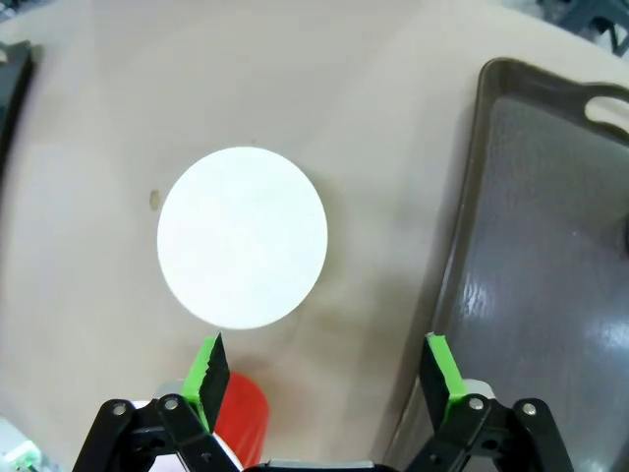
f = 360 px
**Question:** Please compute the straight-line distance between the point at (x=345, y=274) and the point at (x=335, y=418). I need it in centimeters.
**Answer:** 11.4 centimeters

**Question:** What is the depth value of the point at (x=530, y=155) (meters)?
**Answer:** 0.232 meters

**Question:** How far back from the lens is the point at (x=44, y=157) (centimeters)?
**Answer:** 30.5 centimeters

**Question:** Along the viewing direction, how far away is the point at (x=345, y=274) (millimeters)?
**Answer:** 255 millimeters

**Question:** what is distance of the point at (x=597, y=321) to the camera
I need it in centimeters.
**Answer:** 22.0 centimeters

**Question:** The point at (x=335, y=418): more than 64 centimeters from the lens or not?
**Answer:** no

